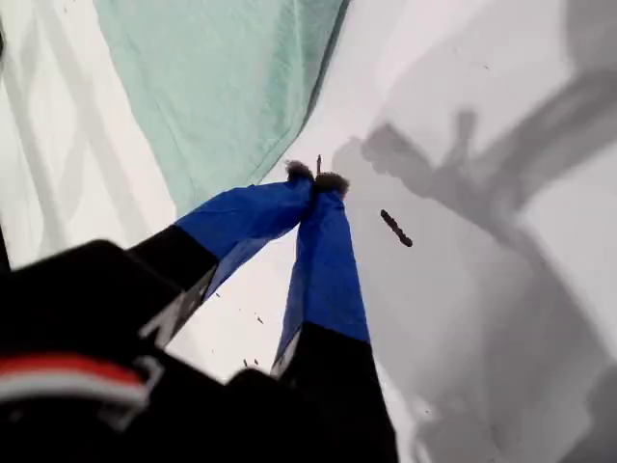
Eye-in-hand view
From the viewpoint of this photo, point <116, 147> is 35.0 centimetres away.
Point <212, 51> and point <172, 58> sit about 4.0 centimetres from each other.
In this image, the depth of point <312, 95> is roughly 21.2 centimetres.
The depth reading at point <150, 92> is 30.2 centimetres.
